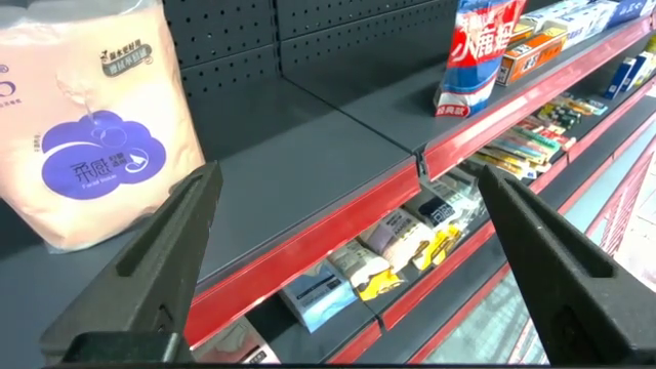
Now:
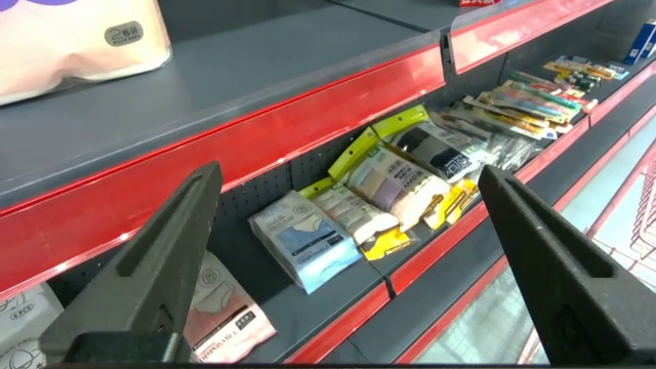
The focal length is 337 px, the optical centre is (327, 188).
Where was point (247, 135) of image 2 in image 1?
[271, 264]
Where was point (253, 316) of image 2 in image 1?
[265, 355]
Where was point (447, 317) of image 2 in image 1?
[436, 338]
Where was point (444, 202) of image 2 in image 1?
[430, 246]
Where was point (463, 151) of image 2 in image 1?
[448, 200]
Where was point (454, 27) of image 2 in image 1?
[428, 146]
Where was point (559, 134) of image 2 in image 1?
[538, 174]
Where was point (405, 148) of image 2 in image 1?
hidden
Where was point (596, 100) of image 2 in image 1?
[574, 139]
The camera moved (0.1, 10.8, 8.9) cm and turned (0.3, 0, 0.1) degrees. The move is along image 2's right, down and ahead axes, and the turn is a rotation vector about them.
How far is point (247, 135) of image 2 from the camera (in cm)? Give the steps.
Same point in image 1: (271, 264)
Lens distortion: small
Without the rotation = (271, 264) rotated by (-0.3, 0, -0.1) degrees = (271, 266)
Disparity in y = 266 - 135 = 131 px
Pixels from centre = 266 - 188 = 78 px
Depth = (focal length × move down - pixels from centre × move ahead) / disparity = (337 × 10.8 - 78 × 8.9) / 131 = (3639.6 - 694.2) / 131 = 2945.4 / 131 = 22.5 cm
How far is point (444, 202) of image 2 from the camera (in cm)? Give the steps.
Same point in image 1: (430, 246)
Lens distortion: small
Without the rotation = (430, 246) rotated by (-0.3, 0, -0.1) degrees = (430, 248)
Disparity in y = 248 - 202 = 46 px
Pixels from centre = 248 - 188 = 60 px
Depth = (focal length × move down - pixels from centre × move ahead) / disparity = (337 × 10.8 - 60 × 8.9) / 46 = (3639.6 - 534) / 46 = 3105.6 / 46 = 67.5 cm
